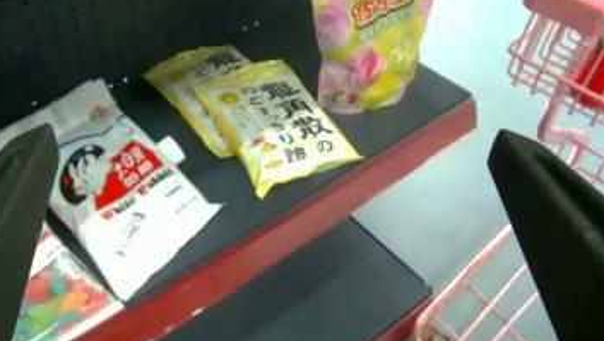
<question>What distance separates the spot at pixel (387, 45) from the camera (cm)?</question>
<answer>64.6</answer>
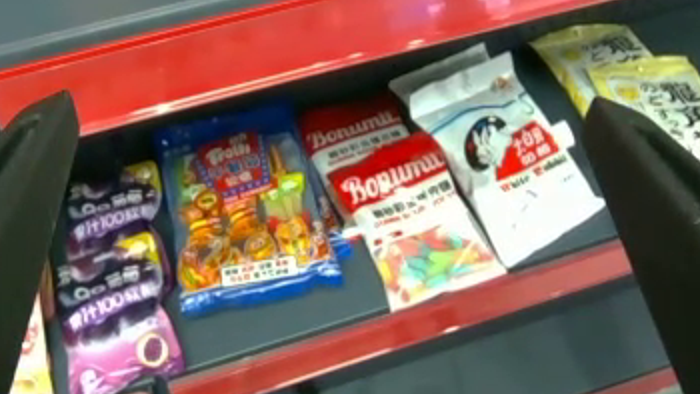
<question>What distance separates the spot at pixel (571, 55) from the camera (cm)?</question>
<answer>81.4</answer>
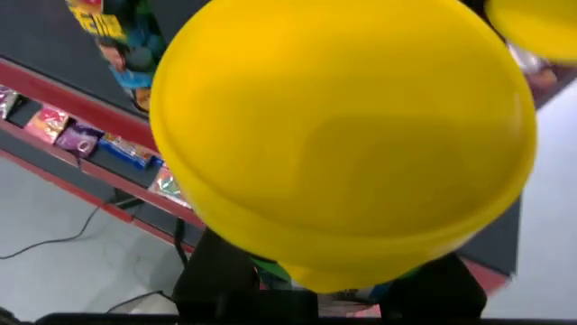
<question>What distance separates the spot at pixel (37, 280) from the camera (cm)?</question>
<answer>113.7</answer>
